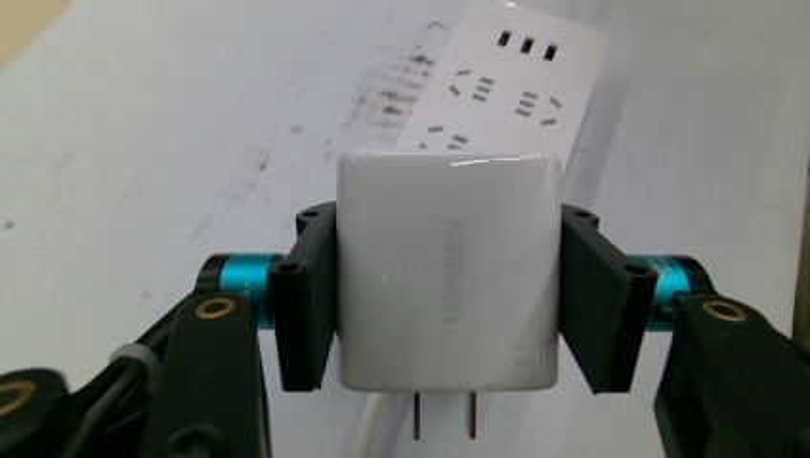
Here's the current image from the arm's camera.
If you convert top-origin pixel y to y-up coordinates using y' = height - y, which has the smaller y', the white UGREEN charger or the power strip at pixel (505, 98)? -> The white UGREEN charger.
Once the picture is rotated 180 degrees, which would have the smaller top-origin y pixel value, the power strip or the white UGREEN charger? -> The white UGREEN charger.
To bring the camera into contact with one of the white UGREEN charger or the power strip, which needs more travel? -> The power strip.
